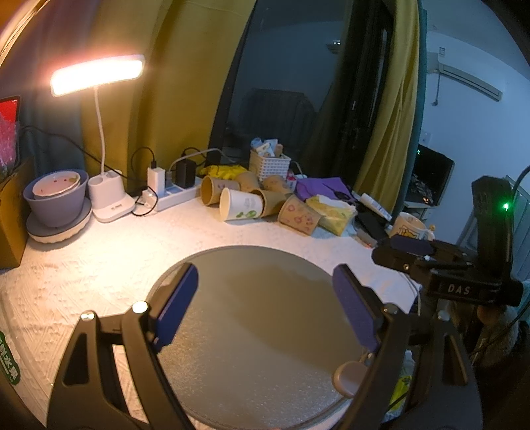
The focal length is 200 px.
### Does the white cup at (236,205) miss out on being the less distant of it and the grey round disc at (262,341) from the lens?
yes

### If the photo were flipped upside down, which of the grey round disc or the white cup would end up nearer the bottom edge?
the white cup

